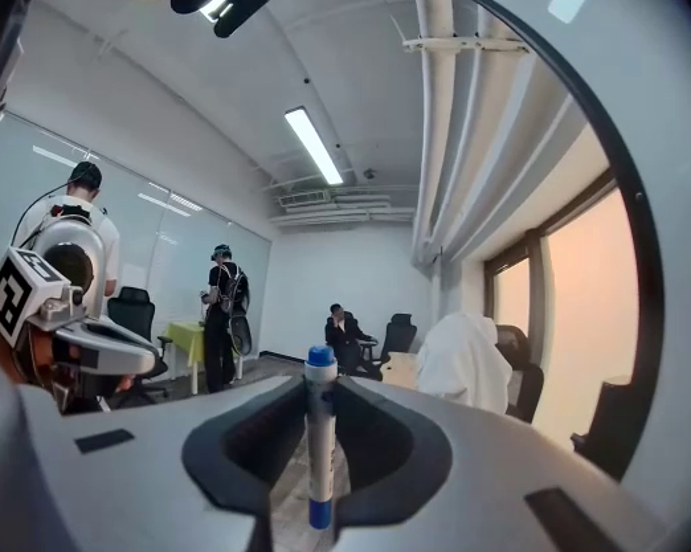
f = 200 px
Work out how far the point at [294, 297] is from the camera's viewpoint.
Approximately 11.1 feet
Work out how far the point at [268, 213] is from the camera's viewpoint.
Approximately 11.2 feet
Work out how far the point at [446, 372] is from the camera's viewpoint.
Approximately 2.0 feet
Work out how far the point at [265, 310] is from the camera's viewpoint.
Approximately 11.4 feet
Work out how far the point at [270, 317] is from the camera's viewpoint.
Approximately 11.2 feet
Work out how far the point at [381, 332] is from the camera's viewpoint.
Approximately 9.6 feet
